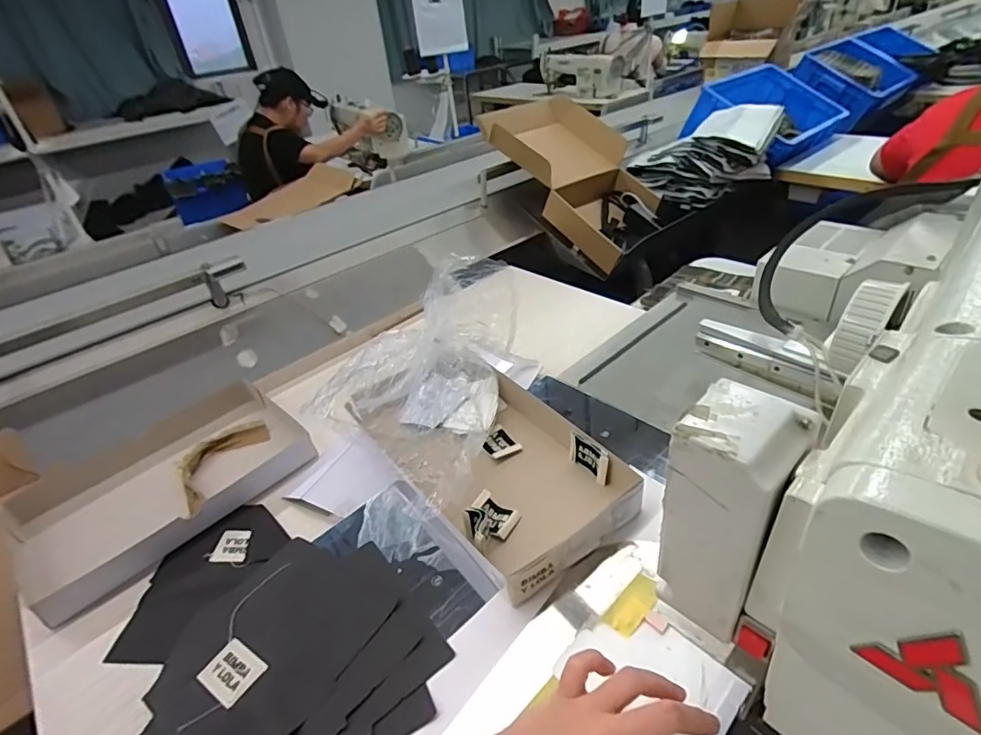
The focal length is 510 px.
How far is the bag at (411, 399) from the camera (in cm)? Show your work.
Opposite edges: (511, 272), (377, 450)
Physical span ≈ 24.1 cm
Apparent span = √((511 - 377)² + (450 - 272)²) = 223 px
Distance from the camera = focal length · physical span / apparent span = 510 · 24.1 / 223 = 55.1 cm
